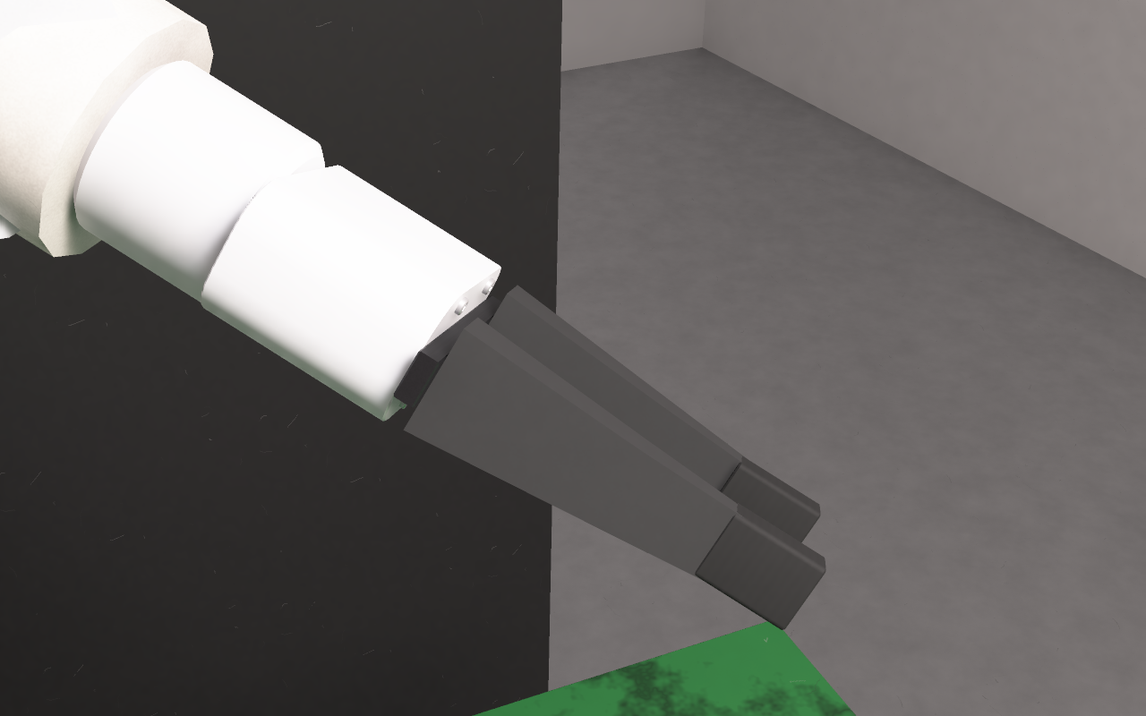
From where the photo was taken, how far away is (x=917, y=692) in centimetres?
176.2

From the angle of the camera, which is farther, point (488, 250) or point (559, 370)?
point (488, 250)

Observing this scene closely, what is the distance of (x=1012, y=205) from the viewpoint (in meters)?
3.036

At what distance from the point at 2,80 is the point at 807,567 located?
235 millimetres

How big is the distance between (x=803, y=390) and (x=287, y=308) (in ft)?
6.853

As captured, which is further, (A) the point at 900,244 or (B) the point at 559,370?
(A) the point at 900,244

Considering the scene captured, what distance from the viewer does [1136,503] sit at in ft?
6.952

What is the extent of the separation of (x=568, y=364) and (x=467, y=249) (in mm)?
44

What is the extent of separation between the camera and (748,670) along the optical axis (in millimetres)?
768

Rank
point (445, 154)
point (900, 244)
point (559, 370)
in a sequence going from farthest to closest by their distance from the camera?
point (900, 244) > point (445, 154) > point (559, 370)

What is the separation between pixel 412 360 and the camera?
13.31 inches

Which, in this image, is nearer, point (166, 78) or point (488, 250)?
point (166, 78)

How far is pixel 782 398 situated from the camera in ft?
7.711

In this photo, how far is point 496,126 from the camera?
3.123 feet

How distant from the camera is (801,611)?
188.8 cm

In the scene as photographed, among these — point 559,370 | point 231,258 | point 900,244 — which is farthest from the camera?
point 900,244

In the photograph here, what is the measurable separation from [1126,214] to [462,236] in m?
2.162

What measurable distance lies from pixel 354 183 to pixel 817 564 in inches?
6.49

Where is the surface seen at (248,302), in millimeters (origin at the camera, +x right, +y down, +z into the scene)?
(-81, -14, 342)

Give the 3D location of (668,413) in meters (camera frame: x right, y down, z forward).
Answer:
(0.027, 0.016, 0.390)

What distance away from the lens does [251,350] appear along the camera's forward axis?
0.955 metres

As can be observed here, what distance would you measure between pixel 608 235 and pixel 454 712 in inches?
69.20

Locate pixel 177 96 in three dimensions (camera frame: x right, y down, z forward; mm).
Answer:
(-103, -68, 356)
